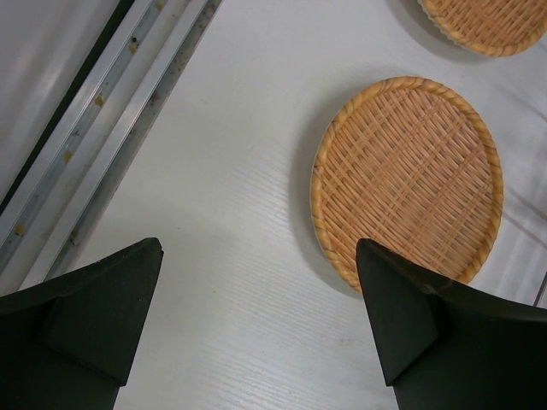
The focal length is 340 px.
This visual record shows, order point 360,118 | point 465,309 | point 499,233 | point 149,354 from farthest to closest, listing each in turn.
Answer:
point 499,233 → point 360,118 → point 149,354 → point 465,309

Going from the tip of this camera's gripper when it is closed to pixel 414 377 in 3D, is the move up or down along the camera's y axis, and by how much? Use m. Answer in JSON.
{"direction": "down", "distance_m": 0.030}

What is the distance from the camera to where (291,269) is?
0.800 feet

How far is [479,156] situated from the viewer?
27.7 cm

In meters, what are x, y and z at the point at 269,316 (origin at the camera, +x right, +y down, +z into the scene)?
(-0.004, 0.076, 0.239)

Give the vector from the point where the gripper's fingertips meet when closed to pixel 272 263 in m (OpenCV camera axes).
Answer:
(0.003, 0.022, 0.090)

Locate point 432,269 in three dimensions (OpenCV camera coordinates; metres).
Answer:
(0.125, 0.048, 0.266)

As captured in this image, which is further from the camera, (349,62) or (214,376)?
(349,62)

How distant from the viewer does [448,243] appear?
0.889ft

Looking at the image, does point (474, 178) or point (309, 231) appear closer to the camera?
point (309, 231)

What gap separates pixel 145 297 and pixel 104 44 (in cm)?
21.0

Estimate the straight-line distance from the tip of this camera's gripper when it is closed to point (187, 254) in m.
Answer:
0.091

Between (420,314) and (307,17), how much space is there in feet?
0.760

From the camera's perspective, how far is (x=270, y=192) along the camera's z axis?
238 millimetres

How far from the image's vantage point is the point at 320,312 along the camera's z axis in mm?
251

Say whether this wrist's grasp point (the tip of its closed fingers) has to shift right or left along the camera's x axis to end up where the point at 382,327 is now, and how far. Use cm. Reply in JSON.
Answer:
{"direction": "right", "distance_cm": 4.3}

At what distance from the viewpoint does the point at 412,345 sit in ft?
0.303

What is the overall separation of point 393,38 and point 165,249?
0.783 feet

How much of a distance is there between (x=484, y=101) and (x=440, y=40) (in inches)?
2.66

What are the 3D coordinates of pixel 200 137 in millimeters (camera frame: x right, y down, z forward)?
(-50, -49, 224)

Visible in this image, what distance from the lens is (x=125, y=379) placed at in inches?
4.44

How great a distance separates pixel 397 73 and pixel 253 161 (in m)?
0.141

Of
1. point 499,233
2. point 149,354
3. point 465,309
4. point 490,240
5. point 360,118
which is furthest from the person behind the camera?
point 499,233

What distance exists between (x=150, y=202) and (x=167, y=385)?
12.1 cm

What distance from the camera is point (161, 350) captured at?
218 mm

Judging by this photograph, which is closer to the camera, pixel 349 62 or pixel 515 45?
pixel 349 62

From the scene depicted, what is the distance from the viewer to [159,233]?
0.217 metres
